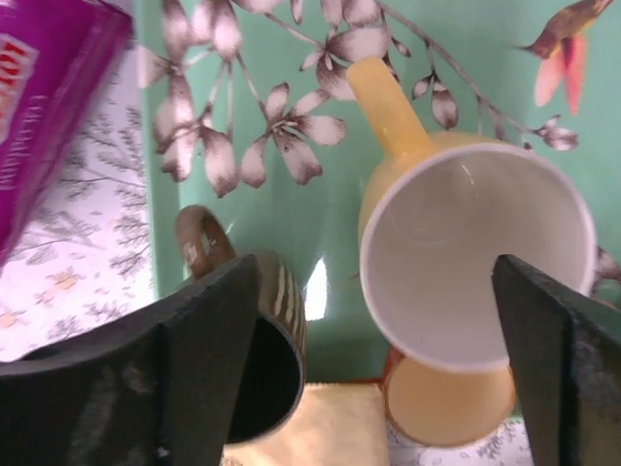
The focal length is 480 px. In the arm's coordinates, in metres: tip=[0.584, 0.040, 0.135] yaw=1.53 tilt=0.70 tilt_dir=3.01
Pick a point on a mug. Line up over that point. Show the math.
Mug: at (469, 200)
Where the gripper would land: (374, 258)
Error right in the picture ≈ 0.057 m
Error up in the picture ≈ 0.001 m
Picture right, in the arm's axes = (cos(yaw), sin(yaw)) = (cos(1.53), sin(1.53)) = (0.041, 0.999)
Picture up, in the arm's axes = (-sin(yaw), cos(yaw)) = (-0.999, 0.041)
Move = error right × picture right + error up × picture up = 0.057 × (0.041, 0.999) + 0.001 × (-0.999, 0.041) = (0.001, 0.057) m
Goal = tip + move = (0.584, 0.040) + (0.001, 0.057) = (0.585, 0.097) m
Distance to move = √(0.001² + 0.057²) = 0.057 m
Already lined up (within 0.02 m)? 0.057 ≥ 0.02, so no
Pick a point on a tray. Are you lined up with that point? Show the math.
Tray: at (440, 2)
Where the gripper would land: (374, 258)
Error right in the picture ≈ 0.040 m
Error up in the picture ≈ 0.101 m
Picture right, in the arm's axes = (cos(yaw), sin(yaw)) = (cos(1.53), sin(1.53)) = (0.041, 0.999)
Picture up, in the arm's axes = (-sin(yaw), cos(yaw)) = (-0.999, 0.041)
Move = error right × picture right + error up × picture up = 0.040 × (0.041, 0.999) + 0.101 × (-0.999, 0.041) = (-0.099, 0.044) m
Goal = tip + move = (0.584, 0.040) + (-0.099, 0.044) = (0.485, 0.084) m
Distance to move = √((-0.099)² + 0.044²) = 0.108 m
Lined up (within 0.02 m)? 0.108 ≥ 0.02, so no
